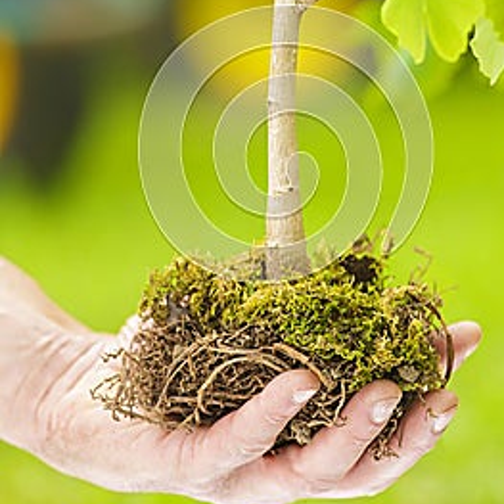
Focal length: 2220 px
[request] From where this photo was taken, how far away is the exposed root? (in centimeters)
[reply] 86.5
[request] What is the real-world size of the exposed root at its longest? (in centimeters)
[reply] 13.0
